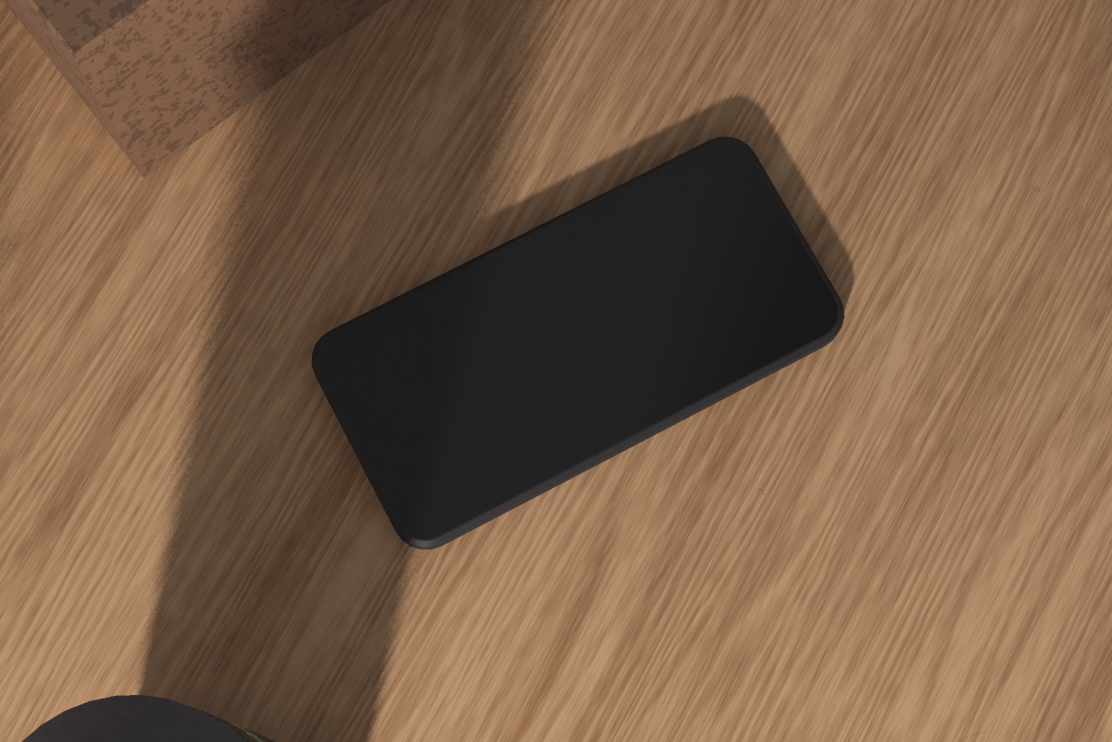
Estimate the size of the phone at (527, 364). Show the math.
Physical size ≈ 14.2 cm
Endpoints: (355, 454), (796, 225)
Size in the image = √((796 - 355)² + (454 - 225)²) = 497 px
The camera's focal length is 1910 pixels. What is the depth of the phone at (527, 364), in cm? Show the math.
Distance from the camera = focal length × physical size / size in the image = 1910 × 14.2 / 497 = 54.6 cm
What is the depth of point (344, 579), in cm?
53.3
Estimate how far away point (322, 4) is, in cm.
54.6
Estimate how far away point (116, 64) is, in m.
0.492
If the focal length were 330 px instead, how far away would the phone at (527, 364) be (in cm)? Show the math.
Distance from the camera = focal length × physical size / size in the image = 330 × 14.2 / 497 = 9.4 cm
